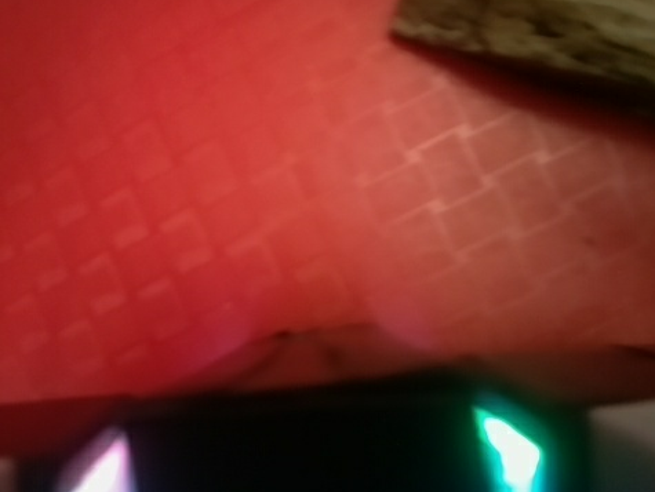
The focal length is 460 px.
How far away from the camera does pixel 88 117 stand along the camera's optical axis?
7.2cm

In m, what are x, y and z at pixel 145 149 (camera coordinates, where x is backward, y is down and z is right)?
(-0.070, -0.015, -0.029)

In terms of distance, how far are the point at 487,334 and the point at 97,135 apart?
0.067 m

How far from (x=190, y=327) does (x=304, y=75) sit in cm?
4.2

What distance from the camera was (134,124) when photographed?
0.071 m

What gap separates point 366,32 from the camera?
68 mm

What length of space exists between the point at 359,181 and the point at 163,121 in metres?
0.032

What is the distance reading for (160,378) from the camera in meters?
0.069

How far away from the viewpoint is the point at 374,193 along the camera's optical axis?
0.067 meters

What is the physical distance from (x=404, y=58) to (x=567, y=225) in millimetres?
33

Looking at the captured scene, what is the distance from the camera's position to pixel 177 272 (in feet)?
0.226

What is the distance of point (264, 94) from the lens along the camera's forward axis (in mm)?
69

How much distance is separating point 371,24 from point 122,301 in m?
0.057

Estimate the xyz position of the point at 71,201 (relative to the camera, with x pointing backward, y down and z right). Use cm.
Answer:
(-7.1, -0.7, -4.2)

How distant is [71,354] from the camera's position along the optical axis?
0.070m

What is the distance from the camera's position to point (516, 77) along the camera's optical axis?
2.58 inches

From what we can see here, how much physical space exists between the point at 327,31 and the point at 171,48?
0.025 meters

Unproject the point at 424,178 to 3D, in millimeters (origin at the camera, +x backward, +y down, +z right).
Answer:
(-66, -10, 14)
